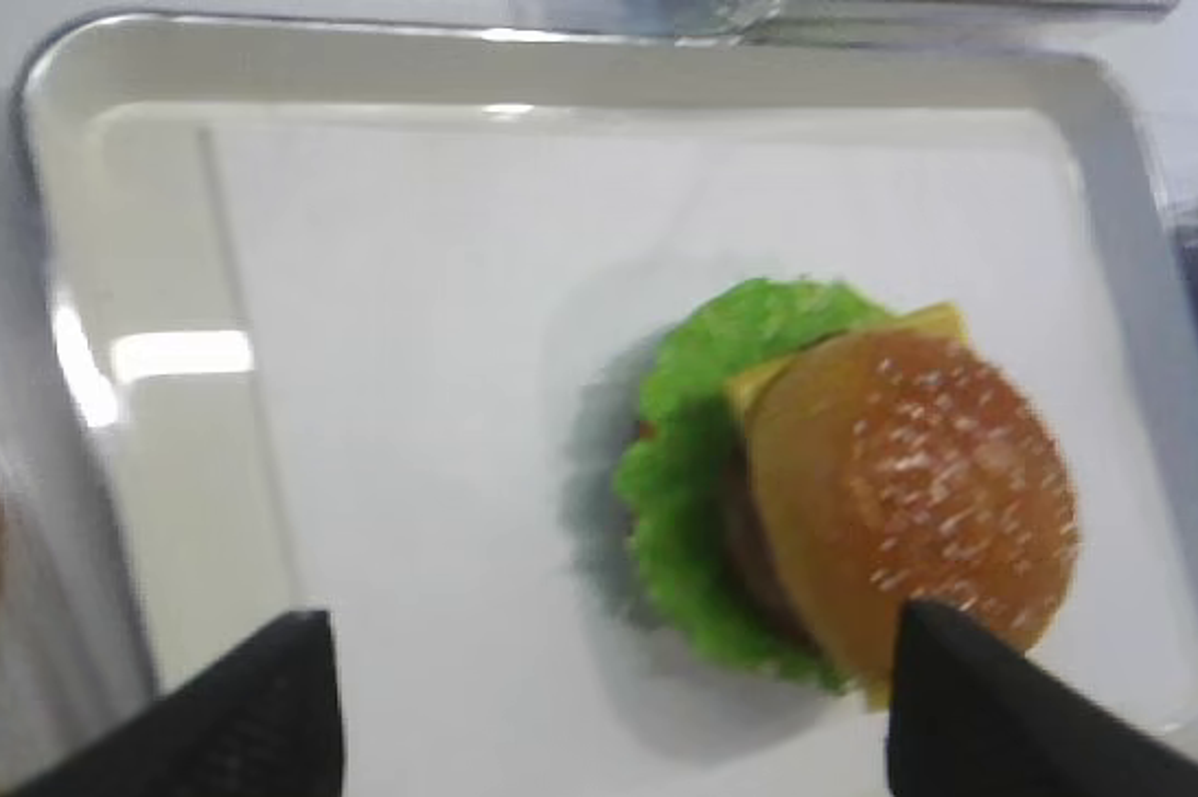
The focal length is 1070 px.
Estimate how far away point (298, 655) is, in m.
0.11
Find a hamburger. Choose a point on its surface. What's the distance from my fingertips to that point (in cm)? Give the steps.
Where the fingertips would meet: pixel (616, 722), depth ≈ 12.1 cm
Hamburger: pixel (877, 506), depth ≈ 23.8 cm
Forward = object depth − fingertip depth = 23.8 − 12.1 = 11.7 cm
Right of the fingertips ≈ 5.9 cm
Down from the fingertips ≈ -2.1 cm
Total distance = √(forward² + right² + down²) = √(11.7² + 5.9² + (-2.1)²) = 13.3 cm
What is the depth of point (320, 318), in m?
0.26
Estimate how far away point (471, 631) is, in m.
0.27
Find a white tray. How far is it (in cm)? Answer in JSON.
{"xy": [340, 436], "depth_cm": 25.7}
